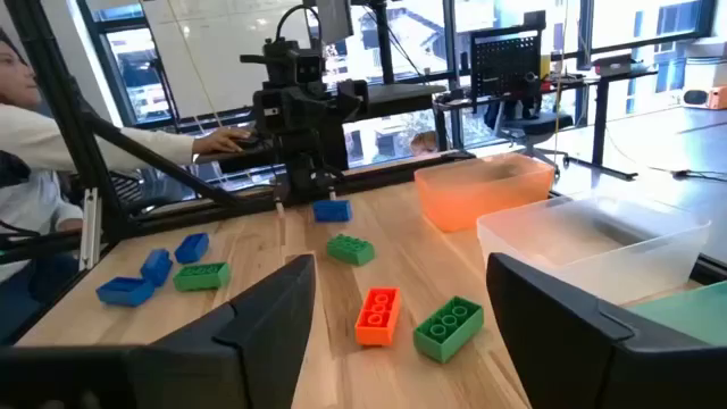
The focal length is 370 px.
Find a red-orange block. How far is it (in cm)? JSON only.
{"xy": [377, 316], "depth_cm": 35.2}
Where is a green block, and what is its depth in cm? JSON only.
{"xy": [450, 327], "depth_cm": 32.4}
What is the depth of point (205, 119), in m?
2.94
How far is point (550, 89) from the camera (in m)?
2.58
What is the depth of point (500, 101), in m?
2.60
